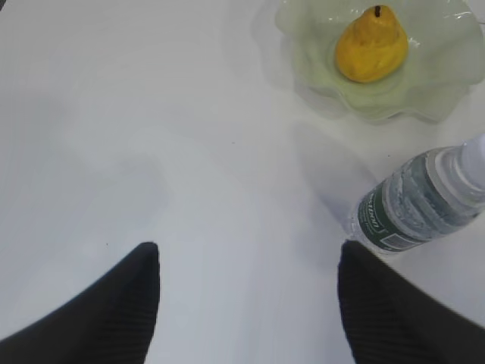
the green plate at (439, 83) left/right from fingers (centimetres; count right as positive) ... 21
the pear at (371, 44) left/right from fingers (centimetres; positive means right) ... 12
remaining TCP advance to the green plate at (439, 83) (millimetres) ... 321
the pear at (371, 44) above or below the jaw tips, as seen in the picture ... above
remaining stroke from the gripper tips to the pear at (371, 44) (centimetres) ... 29
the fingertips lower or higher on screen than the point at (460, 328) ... higher
